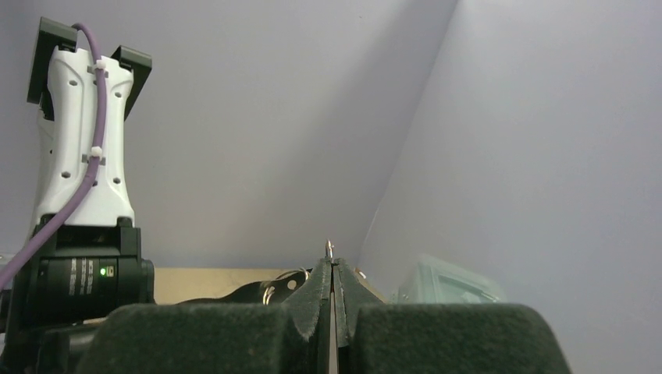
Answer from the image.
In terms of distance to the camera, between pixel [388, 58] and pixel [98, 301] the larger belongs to pixel [388, 58].
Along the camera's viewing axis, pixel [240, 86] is 74.9 cm out.
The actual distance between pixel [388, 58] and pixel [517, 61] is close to 32.2 cm.
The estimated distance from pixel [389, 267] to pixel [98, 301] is 87.0 cm.
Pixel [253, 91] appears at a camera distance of 76.8 cm.
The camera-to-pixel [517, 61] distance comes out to 80.4 cm.
